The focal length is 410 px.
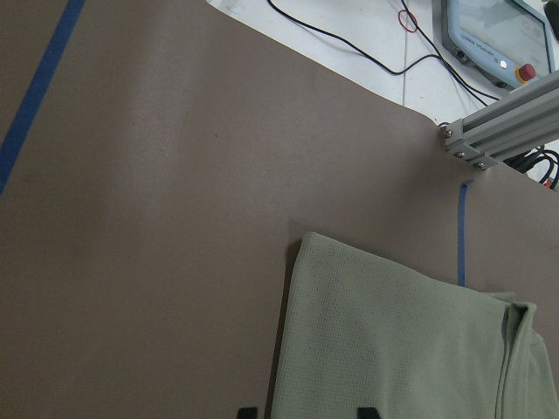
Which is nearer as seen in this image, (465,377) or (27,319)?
(27,319)

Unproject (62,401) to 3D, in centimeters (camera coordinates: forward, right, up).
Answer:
(22.6, -12.2, -10.7)

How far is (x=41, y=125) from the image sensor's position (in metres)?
0.258

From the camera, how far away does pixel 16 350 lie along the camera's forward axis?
0.222 meters

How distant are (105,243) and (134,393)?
0.306 feet

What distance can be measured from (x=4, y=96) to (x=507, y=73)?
2.512ft

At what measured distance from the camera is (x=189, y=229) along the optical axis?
0.288 metres

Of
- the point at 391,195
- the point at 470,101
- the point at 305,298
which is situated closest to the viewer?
the point at 305,298

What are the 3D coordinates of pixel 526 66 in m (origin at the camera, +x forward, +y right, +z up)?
(0.735, 0.447, 0.264)

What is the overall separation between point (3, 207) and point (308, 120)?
24.2 cm

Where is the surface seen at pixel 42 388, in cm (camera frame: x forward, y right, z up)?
(22.3, -13.1, -9.8)

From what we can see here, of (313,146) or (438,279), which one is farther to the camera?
(438,279)

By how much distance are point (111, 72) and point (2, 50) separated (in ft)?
0.215

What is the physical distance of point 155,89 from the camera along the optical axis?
0.302 meters

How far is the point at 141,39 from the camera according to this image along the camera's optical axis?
1.008 ft

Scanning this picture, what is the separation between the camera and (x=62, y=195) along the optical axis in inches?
9.98

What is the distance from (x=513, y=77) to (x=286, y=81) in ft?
1.842

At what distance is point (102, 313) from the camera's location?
24.7cm

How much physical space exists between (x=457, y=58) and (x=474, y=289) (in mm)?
461

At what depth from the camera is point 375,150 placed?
0.398m

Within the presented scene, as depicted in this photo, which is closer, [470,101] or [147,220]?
[147,220]

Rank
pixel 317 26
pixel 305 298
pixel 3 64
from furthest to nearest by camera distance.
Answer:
1. pixel 317 26
2. pixel 305 298
3. pixel 3 64

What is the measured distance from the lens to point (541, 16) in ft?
2.819
